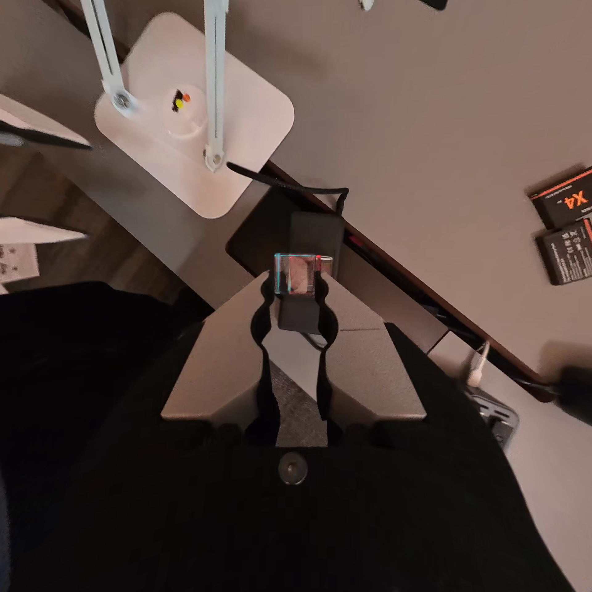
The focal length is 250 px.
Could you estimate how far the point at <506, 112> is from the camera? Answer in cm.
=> 25.4
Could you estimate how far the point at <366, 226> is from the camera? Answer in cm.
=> 27.6
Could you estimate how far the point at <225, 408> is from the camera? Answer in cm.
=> 6.5
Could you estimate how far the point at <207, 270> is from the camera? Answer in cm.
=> 30.4
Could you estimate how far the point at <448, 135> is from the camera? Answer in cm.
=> 26.2
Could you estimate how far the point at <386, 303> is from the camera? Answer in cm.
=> 27.5
